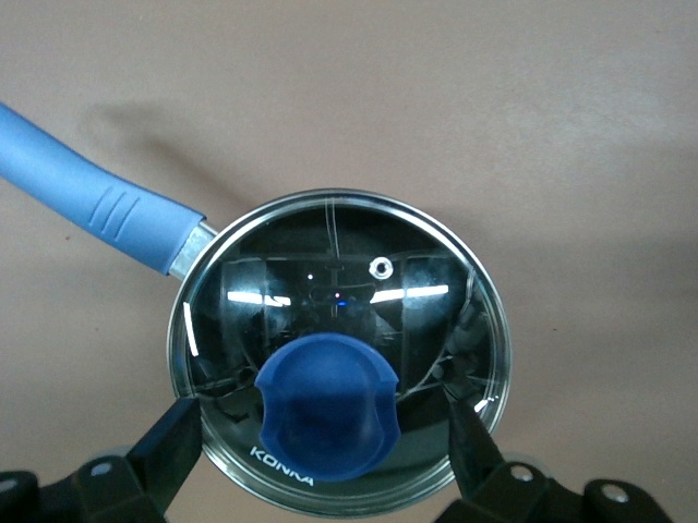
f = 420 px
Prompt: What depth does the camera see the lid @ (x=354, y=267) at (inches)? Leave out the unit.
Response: 7.8

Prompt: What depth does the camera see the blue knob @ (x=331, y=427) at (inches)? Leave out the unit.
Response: 6.9

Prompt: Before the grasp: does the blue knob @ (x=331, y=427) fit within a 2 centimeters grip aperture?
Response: no

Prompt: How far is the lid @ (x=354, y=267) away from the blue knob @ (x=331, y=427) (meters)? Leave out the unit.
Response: 0.071

